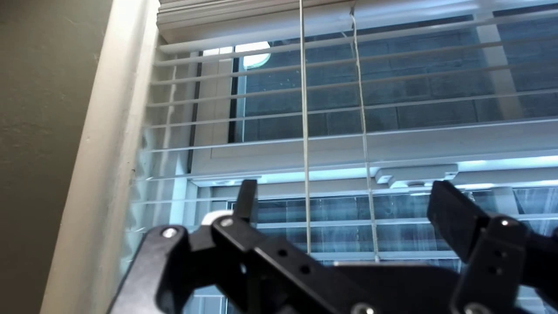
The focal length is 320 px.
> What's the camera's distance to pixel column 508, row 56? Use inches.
11.4
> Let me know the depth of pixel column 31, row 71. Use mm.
321
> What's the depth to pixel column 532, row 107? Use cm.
27.5
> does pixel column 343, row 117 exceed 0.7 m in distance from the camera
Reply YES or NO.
NO.
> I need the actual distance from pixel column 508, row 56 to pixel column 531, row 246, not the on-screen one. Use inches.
9.8
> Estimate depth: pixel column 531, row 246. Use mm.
109
